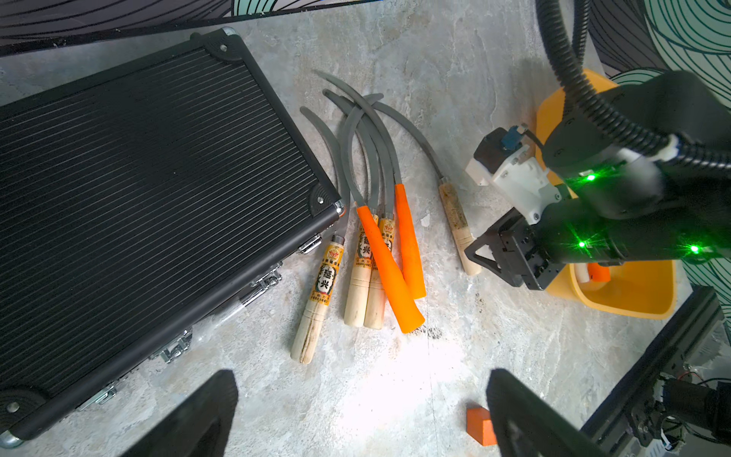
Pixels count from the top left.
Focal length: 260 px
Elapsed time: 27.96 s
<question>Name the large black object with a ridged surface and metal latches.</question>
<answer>a hard carrying case</answer>
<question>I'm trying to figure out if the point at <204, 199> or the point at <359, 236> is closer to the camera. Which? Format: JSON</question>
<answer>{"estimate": "point at <204, 199>"}</answer>
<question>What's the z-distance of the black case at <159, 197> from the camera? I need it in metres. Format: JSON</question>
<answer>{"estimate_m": 0.215}</answer>
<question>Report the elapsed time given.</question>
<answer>The elapsed time is 27.96 s.</answer>
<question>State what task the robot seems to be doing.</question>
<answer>picking up or sorting sickles</answer>
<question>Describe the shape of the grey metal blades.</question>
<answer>curved, like a crescent</answer>
